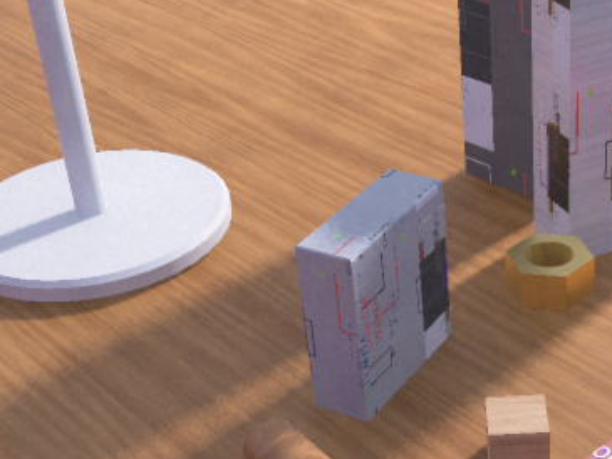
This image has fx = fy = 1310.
I'd like the distance from the camera to the surface at [321, 255].
Options: 0.30 m | 0.17 m | 0.54 m
0.54 m
how much further back is the surface at [450, 188] compared to the nut at pixel [549, 272]
Options: 0.13 m | 0.27 m
0.13 m
Determine whether the surface at [401, 242] is positioned farther from the camera than the surface at [285, 188].
Options: No | Yes
No
Out of the surface at [408, 299] and the surface at [255, 190], which one is the farther away?
Options: the surface at [408, 299] | the surface at [255, 190]
the surface at [255, 190]
how far is the nut at pixel [549, 272] from the surface at [321, 255] in real life
Options: 0.07 m | 0.14 m
0.14 m
